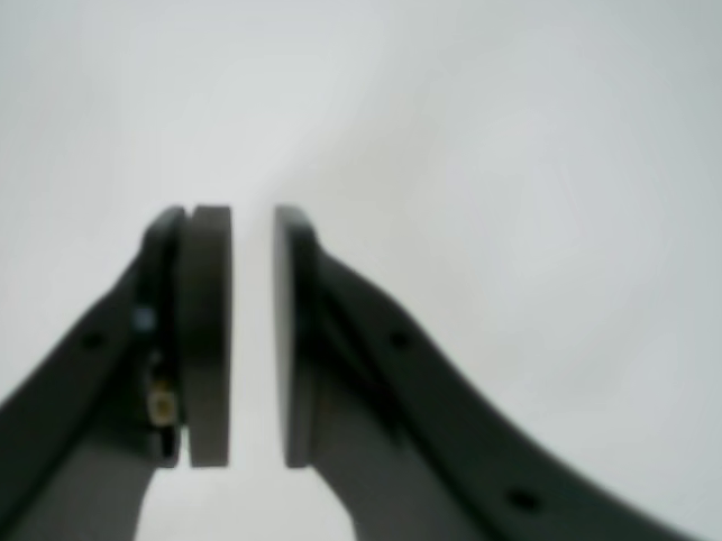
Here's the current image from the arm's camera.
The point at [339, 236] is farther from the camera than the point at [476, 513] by 16.5 cm.
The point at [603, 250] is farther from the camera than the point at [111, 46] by 3.6 cm.
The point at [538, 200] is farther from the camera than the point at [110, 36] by 3.2 cm.
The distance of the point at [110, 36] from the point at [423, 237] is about 13.4 cm.
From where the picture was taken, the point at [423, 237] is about 23.1 cm away.
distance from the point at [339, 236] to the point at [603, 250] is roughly 9.7 cm
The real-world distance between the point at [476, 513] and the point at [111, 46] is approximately 20.7 cm.
